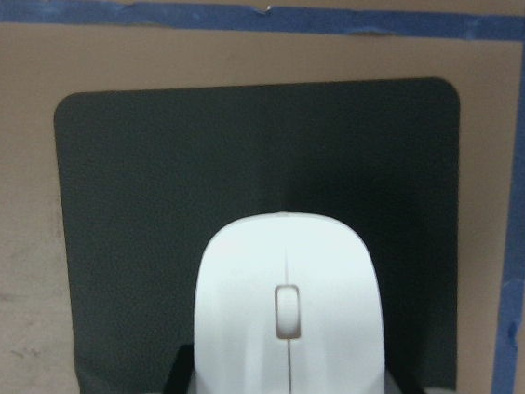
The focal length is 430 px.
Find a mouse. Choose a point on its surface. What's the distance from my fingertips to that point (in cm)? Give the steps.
Where the fingertips would meet: pixel (284, 365), depth ~ 16.0 cm
Mouse: pixel (290, 346), depth ~ 12.9 cm
Ahead = object depth - fingertip depth = 12.9 - 16.0 = -3.1 cm
Right of the fingertips ~ 0.0 cm
Down from the fingertips ~ -1.7 cm
Total distance = sqrt(ahead**2 + right**2 + down**2) = sqrt((-3.1)**2 + 0.0**2 + (-1.7)**2) = 3.5 cm
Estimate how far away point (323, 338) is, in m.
0.129
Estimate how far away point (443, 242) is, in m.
0.180
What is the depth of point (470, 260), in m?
0.182
